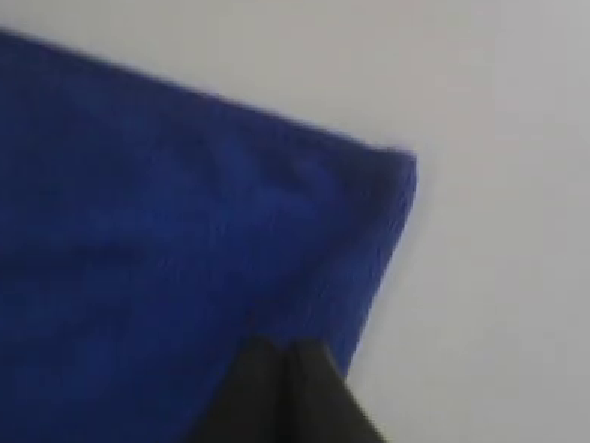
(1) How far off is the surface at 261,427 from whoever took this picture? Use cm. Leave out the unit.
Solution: 8.9
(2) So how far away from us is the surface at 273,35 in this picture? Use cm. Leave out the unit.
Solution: 21.8
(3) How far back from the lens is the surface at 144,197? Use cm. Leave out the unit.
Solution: 22.4
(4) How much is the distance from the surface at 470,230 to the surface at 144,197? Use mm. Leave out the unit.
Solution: 98
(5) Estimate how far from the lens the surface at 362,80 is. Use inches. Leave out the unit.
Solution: 8.6
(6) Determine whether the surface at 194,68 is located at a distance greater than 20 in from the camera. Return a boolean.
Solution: False
